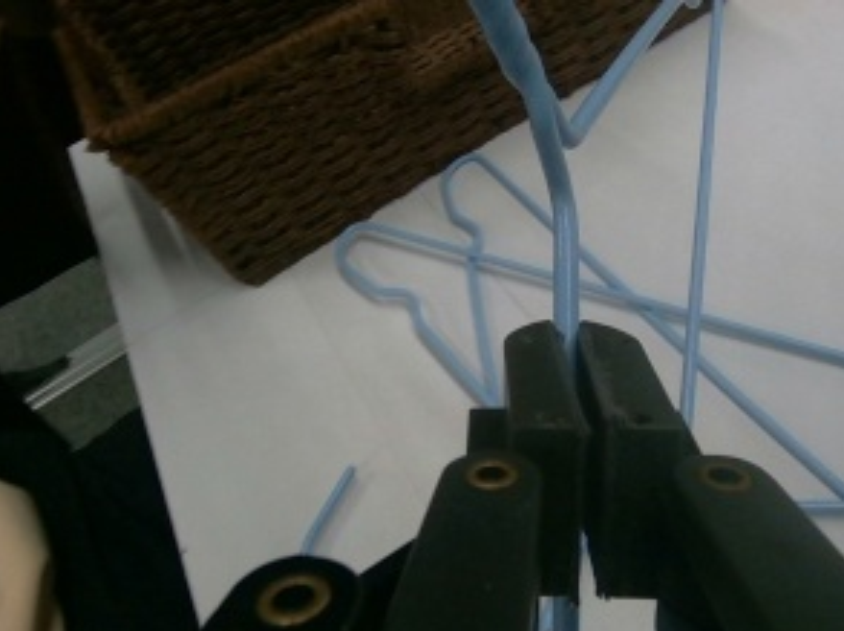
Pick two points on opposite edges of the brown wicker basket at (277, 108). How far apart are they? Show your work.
True span ≈ 20.6 cm
Edge pixels: (90, 142), (482, 142)
Apparent span = 482 - 90 = 392 px
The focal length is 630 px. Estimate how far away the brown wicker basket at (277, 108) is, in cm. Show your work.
Depth = focal length × true span / apparent span = 630 × 20.6 / 392 = 33.1 cm
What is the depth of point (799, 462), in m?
0.25
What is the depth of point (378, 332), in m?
0.34
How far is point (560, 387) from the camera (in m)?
0.09
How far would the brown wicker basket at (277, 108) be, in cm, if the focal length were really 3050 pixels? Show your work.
Depth = focal length × true span / apparent span = 3050 × 20.6 / 392 = 160.3 cm
